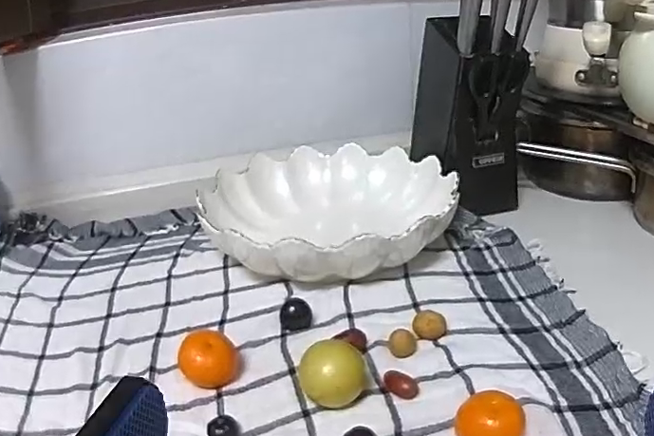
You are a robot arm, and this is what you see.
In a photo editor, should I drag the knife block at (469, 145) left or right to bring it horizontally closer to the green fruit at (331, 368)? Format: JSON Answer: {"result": "left"}
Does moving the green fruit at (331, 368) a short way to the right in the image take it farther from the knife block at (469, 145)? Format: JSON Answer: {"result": "no"}
